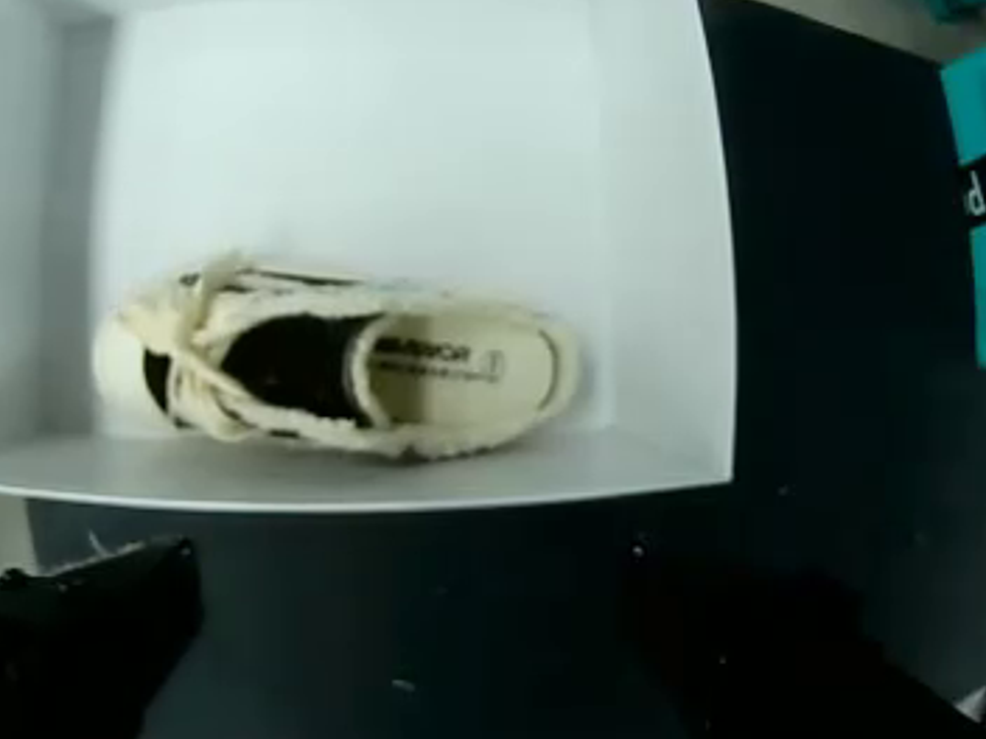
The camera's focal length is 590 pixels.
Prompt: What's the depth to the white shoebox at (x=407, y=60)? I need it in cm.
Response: 34.1

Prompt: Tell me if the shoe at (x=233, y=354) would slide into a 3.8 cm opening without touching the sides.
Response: no

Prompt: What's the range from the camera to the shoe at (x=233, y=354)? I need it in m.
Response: 0.282

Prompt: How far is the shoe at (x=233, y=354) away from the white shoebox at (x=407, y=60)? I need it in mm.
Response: 210

